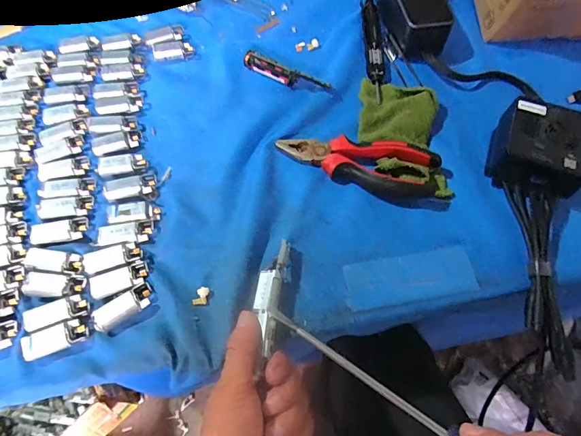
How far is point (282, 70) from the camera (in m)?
0.429
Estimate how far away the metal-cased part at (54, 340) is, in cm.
31.0
